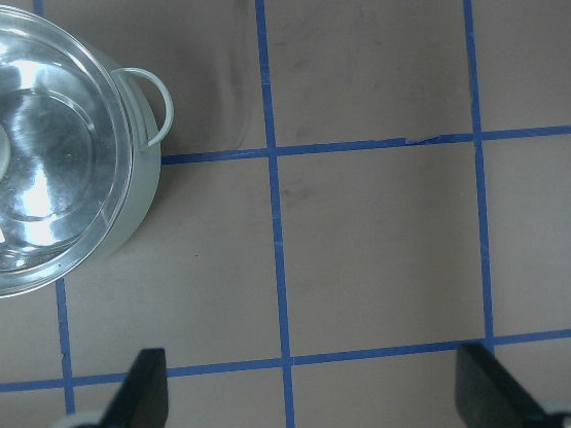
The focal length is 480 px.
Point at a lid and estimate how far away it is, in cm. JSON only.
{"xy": [44, 172], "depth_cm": 48.2}
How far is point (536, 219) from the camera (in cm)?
55.1
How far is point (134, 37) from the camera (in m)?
0.521
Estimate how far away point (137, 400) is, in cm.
11.5
